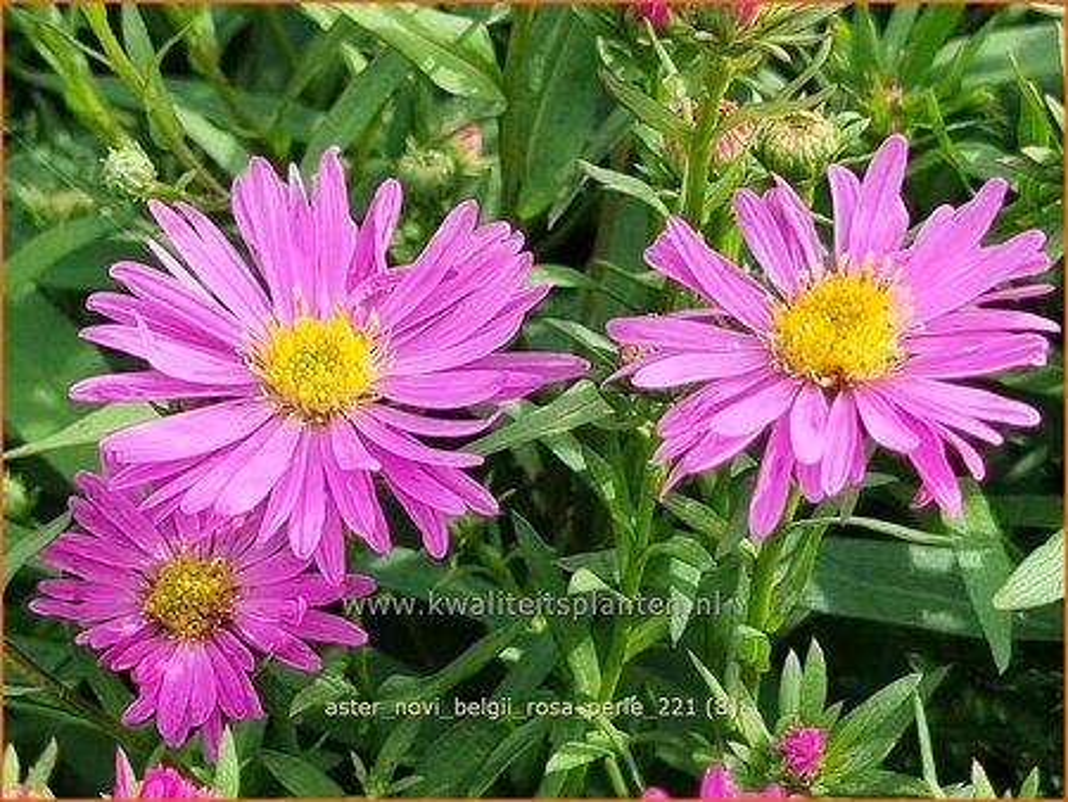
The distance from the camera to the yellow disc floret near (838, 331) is 21.2 centimeters.
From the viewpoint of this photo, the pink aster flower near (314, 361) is 22.6 centimeters away.
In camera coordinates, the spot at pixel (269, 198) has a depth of 22.6 centimeters.
